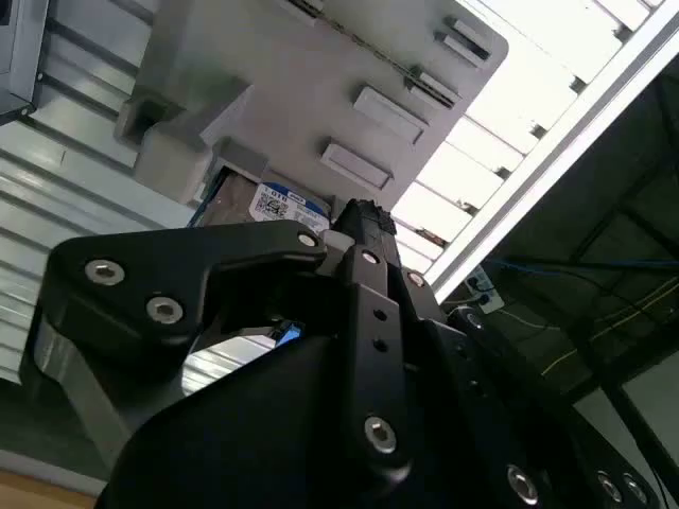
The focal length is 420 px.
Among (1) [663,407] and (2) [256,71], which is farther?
(1) [663,407]

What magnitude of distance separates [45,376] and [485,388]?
0.08 m

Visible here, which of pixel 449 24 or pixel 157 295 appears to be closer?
pixel 157 295

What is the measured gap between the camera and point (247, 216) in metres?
0.27

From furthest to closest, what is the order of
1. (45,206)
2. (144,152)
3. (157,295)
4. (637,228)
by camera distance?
(637,228)
(45,206)
(144,152)
(157,295)

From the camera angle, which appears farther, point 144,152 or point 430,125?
point 430,125

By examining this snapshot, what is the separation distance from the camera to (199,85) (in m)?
0.30

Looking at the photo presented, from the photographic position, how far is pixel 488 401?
0.08 metres

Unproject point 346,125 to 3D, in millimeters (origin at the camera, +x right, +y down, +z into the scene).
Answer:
(7, -95, 317)

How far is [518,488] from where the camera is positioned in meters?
0.07

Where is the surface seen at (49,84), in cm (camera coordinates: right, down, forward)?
(-21.7, -12.7, 31.3)

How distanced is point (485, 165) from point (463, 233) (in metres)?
0.06

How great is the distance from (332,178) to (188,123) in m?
0.15

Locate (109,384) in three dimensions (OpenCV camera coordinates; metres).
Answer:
(-0.036, 0.021, 0.066)

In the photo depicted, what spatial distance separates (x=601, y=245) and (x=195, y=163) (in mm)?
1398

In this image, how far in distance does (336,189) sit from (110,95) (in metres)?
0.19

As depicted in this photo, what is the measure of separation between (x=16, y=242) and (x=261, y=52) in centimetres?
29.6

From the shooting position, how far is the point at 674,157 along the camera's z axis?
1.13 metres

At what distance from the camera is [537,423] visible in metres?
0.10

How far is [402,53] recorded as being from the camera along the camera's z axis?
11.41 inches

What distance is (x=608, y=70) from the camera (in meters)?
0.30

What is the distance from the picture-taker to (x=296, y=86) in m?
0.30

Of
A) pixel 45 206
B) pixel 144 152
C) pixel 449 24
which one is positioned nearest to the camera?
pixel 144 152
